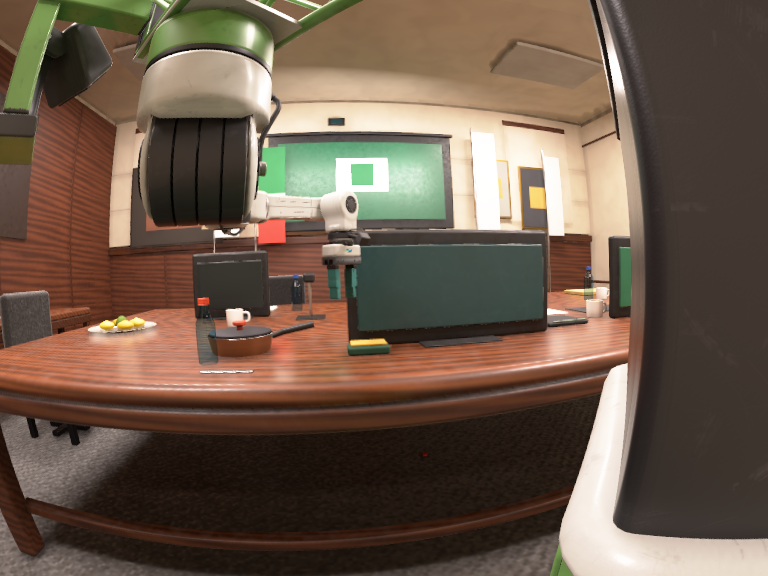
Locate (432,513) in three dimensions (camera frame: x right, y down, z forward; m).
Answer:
(0.199, 0.925, 1.349)

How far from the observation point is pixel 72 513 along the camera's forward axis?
81.2cm

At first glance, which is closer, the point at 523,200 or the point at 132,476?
the point at 132,476

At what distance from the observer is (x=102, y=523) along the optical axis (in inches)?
32.13

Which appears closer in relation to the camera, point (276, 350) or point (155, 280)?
point (276, 350)

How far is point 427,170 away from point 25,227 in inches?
183.71

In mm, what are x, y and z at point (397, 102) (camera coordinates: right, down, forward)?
(185, -2543, 4742)

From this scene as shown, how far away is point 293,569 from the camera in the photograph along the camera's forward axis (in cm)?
101.1

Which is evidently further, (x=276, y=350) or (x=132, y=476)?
(x=132, y=476)

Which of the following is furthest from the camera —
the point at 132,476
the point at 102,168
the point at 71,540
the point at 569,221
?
the point at 569,221

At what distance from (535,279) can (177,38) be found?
1.209 m

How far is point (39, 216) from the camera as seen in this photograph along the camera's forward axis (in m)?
2.670

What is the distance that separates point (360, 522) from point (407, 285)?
97.2 centimetres

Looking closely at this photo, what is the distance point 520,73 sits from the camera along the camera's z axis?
3661 mm

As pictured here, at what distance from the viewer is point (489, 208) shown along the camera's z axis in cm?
473.3

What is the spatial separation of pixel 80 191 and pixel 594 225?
708.8 centimetres

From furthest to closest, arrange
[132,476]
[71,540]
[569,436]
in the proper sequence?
[569,436], [132,476], [71,540]

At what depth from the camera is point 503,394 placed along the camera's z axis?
2.775 feet

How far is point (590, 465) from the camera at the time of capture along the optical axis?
0.100 meters

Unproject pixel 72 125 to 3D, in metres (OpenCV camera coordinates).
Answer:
(-3.633, -1.895, 3.043)

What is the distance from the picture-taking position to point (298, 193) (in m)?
4.406

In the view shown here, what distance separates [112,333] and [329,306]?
1385 mm

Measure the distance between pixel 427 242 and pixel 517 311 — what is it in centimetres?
38.6
